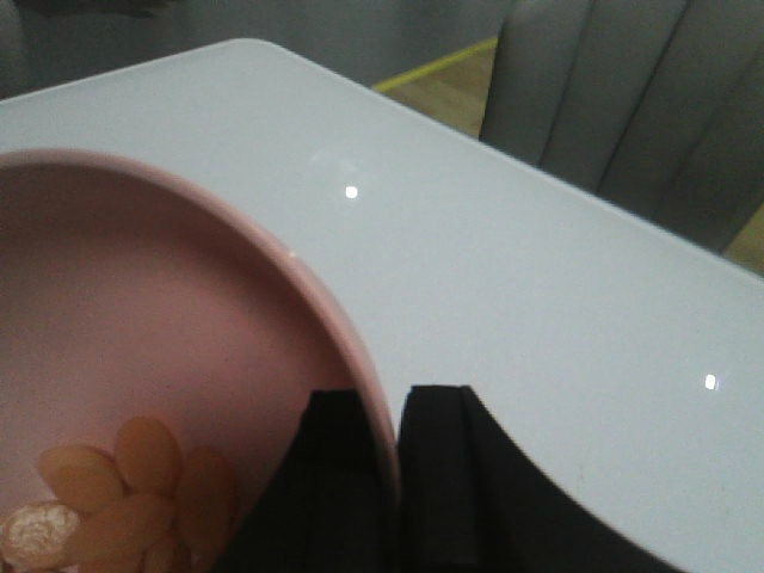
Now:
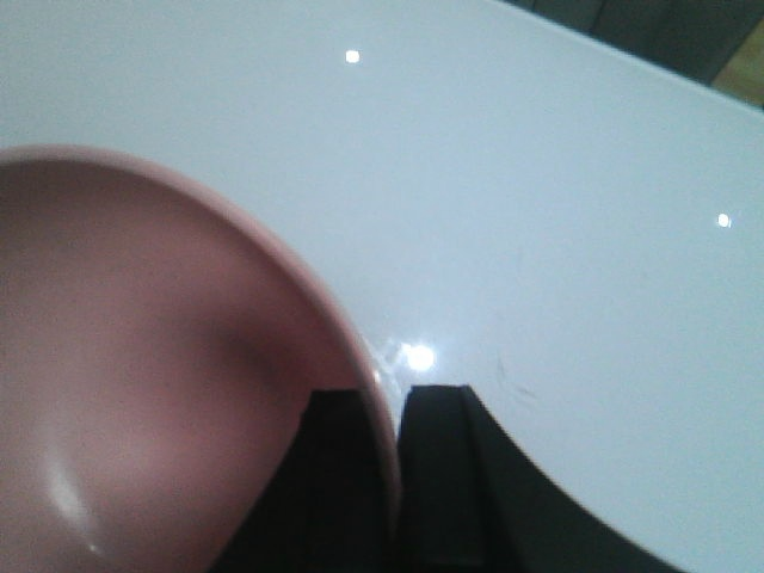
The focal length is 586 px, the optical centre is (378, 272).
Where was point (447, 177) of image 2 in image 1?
[490, 346]
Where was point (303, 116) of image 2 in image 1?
[333, 270]
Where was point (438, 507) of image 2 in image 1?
on the gripper
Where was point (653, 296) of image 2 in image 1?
[740, 507]
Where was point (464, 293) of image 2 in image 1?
hidden
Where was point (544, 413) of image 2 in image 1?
out of view
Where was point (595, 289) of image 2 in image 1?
[673, 496]
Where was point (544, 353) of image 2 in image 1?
out of view
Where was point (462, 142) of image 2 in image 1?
[504, 306]
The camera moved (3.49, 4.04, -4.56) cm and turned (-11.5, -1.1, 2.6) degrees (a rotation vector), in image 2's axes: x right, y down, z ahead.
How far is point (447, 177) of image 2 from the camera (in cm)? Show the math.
Match in image 1: (490, 346)
Lens distortion: small
Without the rotation = (490, 346) rotated by (11.5, 1.1, -2.6) degrees = (502, 223)
Disparity in x = 502 - 447 = 55 px
Pixels from centre = 502 - 378 = 124 px
Depth = (focal length * move right - pixels from centre * move ahead) / disparity = (586 * 3.49 - 124 * (-4.56)) / 55 = (2045.14 - (-565.44)) / 55 = 2610.58 / 55 = 47.5 cm
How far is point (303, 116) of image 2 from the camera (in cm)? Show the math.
Match in image 1: (333, 270)
Lens distortion: small
Without the rotation = (333, 270) rotated by (11.5, 1.1, -2.6) degrees = (341, 153)
Disparity in x = 341 - 303 = 38 px
Pixels from centre = 341 - 378 = -37 px
Depth = (focal length * move right - pixels from centre * move ahead) / disparity = (586 * 3.49 - (-37) * (-4.56)) / 38 = (2045.14 - 168.72) / 38 = 1876.42 / 38 = 49.4 cm
